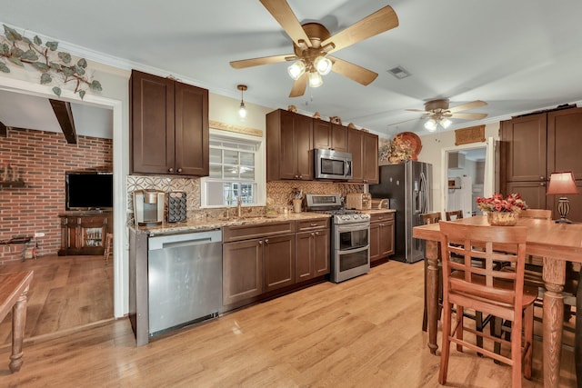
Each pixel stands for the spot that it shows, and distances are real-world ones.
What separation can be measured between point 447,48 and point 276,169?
2.27 metres

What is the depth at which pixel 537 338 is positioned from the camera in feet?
5.67

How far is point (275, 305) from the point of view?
285 cm

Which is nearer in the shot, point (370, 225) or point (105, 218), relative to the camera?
point (370, 225)

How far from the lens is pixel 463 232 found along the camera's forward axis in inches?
60.9

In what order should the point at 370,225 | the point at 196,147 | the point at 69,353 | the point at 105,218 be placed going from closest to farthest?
the point at 69,353 → the point at 196,147 → the point at 370,225 → the point at 105,218

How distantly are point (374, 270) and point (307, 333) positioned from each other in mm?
2209

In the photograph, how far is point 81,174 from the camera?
5223mm

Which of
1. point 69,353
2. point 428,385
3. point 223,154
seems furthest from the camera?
point 223,154

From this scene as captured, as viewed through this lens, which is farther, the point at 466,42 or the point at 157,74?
the point at 157,74

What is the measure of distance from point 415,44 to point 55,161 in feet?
21.2

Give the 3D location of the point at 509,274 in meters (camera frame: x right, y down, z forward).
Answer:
(1.25, 0.46, 1.46)

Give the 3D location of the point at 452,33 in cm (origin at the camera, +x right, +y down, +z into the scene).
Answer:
(138, -137, 217)

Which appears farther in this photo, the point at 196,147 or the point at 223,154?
the point at 223,154

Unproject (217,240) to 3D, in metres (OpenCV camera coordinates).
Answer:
(-0.73, 0.46, 2.53)

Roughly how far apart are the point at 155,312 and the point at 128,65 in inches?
96.0

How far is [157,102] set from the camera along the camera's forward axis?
100.0 inches

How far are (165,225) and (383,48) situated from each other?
2.68 meters

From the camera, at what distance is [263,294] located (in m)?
2.94

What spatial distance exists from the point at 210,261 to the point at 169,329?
2.19ft

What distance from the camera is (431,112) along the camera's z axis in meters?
3.68

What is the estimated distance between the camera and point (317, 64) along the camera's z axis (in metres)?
1.93

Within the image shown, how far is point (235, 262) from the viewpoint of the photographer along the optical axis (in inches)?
105
